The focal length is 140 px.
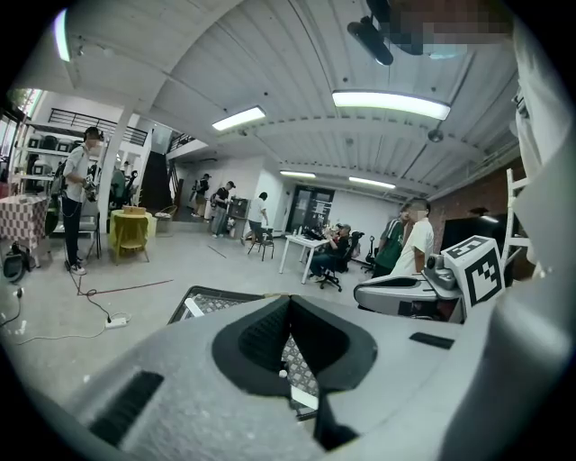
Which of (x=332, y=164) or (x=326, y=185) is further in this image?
(x=326, y=185)

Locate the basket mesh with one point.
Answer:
[294, 358]

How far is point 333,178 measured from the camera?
165.79 inches

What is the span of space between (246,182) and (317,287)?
3814mm

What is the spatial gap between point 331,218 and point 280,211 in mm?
1978

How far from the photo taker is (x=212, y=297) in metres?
0.620

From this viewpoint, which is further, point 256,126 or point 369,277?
point 369,277

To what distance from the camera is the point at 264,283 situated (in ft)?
6.883

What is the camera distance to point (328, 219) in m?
4.964

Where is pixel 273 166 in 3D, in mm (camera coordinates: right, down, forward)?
(-519, -2233, 4457)

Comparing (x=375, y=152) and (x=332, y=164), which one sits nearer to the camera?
(x=375, y=152)

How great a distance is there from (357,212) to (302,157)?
2757 millimetres

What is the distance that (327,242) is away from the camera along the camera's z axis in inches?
112.09

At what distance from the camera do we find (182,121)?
2.320 meters

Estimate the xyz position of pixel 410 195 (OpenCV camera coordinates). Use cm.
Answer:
(390.6, -109.6, 339.6)

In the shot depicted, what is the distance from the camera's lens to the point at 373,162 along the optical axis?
279.7cm

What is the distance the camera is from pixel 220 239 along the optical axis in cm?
364.2

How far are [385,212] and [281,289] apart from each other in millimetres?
4555
